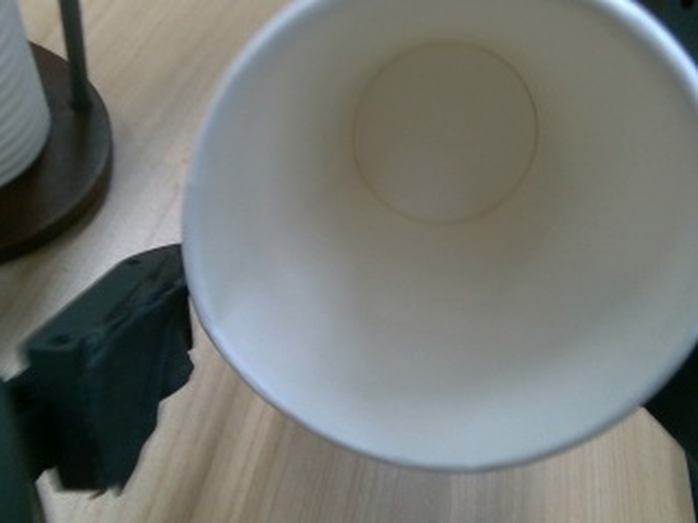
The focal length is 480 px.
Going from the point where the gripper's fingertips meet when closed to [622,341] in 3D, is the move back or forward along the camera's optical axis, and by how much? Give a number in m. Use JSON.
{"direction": "back", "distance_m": 0.039}

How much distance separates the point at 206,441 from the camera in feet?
0.512

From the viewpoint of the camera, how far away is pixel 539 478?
0.188 m

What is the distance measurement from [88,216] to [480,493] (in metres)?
0.182

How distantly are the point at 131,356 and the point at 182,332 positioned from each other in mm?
13

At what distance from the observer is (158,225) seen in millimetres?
187

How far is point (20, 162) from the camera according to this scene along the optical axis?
0.164 meters

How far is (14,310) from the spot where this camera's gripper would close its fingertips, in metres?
0.129

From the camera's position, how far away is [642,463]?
206mm

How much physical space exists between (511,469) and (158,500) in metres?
0.129

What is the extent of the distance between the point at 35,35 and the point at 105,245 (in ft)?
0.377

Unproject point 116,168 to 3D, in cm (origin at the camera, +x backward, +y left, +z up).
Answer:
(-19.3, 9.6, 3.8)

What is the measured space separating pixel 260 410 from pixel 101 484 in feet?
0.347

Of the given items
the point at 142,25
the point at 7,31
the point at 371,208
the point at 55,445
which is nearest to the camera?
the point at 55,445

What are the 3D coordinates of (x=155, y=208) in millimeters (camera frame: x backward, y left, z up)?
(-190, 78, 22)

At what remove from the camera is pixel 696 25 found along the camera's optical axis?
108 mm

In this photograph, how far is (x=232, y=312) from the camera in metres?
0.076

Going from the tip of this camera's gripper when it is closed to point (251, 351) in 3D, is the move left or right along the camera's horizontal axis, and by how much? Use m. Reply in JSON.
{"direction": "left", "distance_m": 0.024}

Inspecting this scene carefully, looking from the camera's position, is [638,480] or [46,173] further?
[638,480]

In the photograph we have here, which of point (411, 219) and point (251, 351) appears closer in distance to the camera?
point (251, 351)

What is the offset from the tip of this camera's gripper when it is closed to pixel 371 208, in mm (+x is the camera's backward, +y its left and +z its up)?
(-5, 3, 15)

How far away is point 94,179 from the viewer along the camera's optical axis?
0.177 meters

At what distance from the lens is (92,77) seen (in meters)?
0.211

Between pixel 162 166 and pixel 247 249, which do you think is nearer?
pixel 247 249

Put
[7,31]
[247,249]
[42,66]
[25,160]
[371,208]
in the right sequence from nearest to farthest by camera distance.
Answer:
1. [247,249]
2. [371,208]
3. [7,31]
4. [25,160]
5. [42,66]

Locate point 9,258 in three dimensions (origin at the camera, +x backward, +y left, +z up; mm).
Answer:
(-160, 116, 1)
